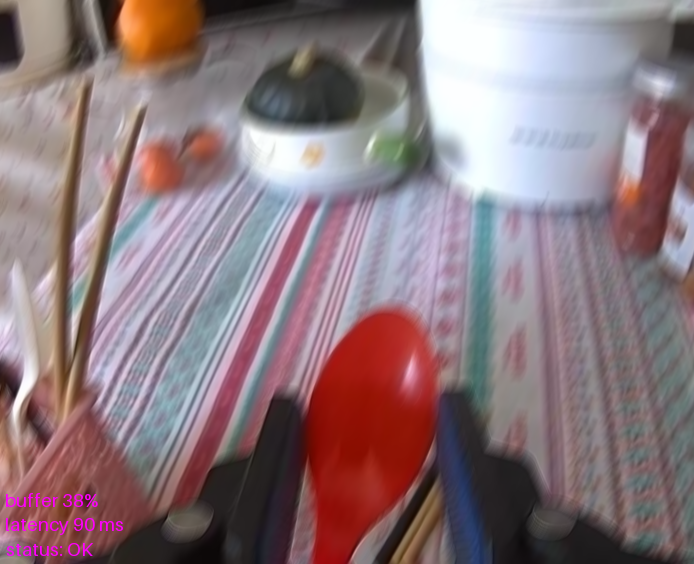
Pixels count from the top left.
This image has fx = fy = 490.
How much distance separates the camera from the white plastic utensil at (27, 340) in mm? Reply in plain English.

Looks like 217 millimeters.

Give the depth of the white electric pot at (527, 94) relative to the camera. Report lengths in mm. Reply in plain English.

I'd say 403 millimeters.

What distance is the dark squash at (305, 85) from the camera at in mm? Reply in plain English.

It's roughly 481 millimeters from the lens.

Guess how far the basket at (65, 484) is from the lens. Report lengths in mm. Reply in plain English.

The depth is 213 millimeters.

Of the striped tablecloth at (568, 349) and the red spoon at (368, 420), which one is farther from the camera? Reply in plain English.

The striped tablecloth.

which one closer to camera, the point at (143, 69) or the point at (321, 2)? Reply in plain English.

Should be the point at (143, 69).

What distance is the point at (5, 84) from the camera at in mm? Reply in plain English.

Roughly 608 millimeters from the viewpoint.

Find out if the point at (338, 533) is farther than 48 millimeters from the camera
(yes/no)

Yes.

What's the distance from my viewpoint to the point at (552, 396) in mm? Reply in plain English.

The camera is 331 millimeters from the point at (552, 396).

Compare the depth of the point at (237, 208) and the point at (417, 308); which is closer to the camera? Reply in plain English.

The point at (417, 308) sits closer.

